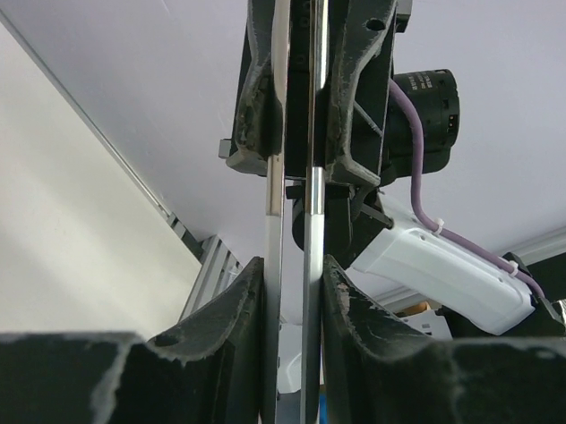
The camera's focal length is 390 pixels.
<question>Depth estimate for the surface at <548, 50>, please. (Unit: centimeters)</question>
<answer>53.0</answer>
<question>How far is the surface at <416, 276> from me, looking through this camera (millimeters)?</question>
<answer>339</answer>
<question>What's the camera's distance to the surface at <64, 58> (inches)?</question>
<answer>23.4</answer>
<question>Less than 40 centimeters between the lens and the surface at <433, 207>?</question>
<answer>No.</answer>
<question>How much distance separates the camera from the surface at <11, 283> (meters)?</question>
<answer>0.367</answer>
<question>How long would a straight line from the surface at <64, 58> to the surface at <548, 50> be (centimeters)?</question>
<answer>70.9</answer>
